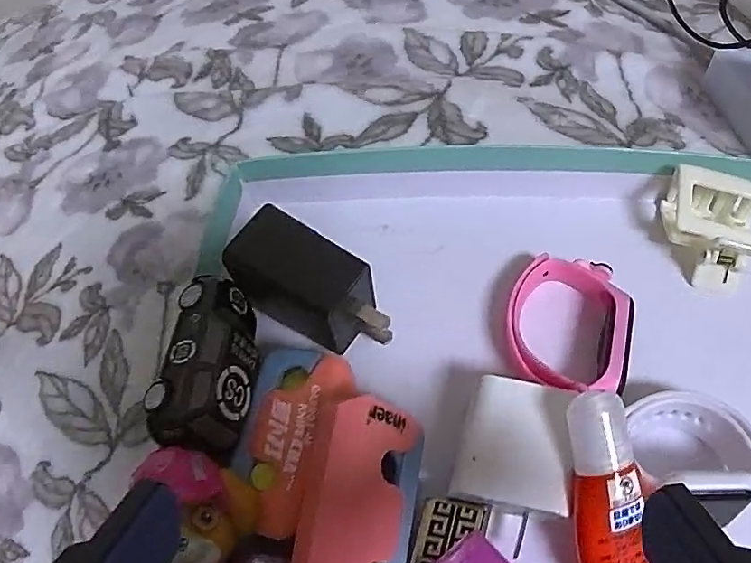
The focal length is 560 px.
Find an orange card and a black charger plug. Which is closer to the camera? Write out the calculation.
Orange card: at (350, 488), depth ≈ 16.4 cm
Black charger plug: at (295, 277), depth ≈ 19.6 cm
Compare the depths: 16.4 < 19.6
Closer: orange card
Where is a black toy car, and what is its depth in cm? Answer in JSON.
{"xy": [207, 372], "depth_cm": 17.9}
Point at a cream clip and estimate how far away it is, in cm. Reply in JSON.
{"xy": [722, 222], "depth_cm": 21.2}
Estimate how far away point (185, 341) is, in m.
0.188
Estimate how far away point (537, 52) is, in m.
0.308
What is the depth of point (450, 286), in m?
0.234
